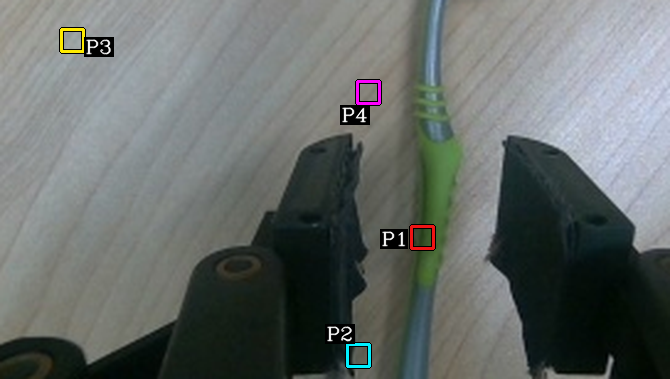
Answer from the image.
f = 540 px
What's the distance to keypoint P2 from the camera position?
15.0 cm
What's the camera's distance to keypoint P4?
14.3 cm
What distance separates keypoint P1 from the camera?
13.9 cm
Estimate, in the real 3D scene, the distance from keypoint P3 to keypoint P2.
11.7 cm
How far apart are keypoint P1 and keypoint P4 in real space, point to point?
4.1 cm
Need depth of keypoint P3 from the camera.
15.0 cm
